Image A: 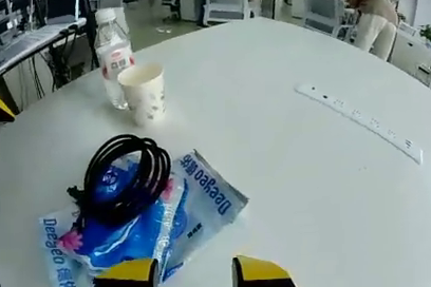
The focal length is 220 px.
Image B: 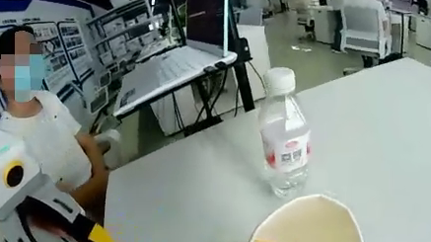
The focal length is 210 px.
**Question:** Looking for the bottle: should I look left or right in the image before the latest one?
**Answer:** left

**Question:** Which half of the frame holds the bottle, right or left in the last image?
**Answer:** right

